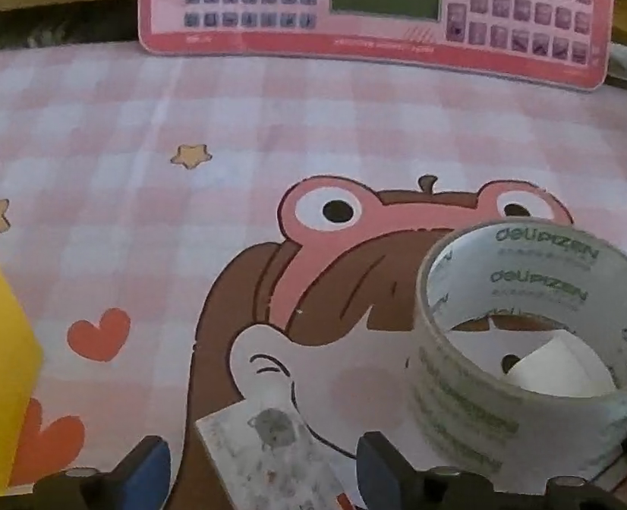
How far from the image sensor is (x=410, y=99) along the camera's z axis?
32.2 cm

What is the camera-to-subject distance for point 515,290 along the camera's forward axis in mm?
204

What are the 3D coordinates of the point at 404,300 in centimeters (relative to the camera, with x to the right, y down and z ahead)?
(3.6, 1.8, 22.0)

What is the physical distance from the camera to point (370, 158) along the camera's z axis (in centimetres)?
28.0

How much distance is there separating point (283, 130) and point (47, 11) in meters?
0.285

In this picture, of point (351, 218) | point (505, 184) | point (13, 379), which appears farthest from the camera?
point (505, 184)

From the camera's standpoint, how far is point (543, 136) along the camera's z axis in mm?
307

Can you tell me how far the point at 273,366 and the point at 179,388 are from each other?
34 millimetres

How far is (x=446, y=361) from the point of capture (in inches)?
5.81

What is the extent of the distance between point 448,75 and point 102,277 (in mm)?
248

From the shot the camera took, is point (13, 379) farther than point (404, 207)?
No

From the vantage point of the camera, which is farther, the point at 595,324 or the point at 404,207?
the point at 404,207

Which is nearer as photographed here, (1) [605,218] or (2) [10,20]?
(1) [605,218]

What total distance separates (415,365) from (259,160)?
0.472 feet

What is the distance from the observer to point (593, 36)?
33.4 centimetres

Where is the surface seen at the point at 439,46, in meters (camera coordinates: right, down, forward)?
(0.082, -0.135, 0.343)

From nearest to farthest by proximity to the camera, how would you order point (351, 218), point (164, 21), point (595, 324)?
1. point (595, 324)
2. point (351, 218)
3. point (164, 21)

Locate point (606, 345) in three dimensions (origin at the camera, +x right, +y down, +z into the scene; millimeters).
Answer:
(107, 31, 185)

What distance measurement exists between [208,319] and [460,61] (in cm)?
24.5

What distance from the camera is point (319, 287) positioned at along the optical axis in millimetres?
222

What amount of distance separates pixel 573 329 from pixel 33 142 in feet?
0.928

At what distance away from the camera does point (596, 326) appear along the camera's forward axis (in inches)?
7.42

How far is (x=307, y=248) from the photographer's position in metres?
0.235
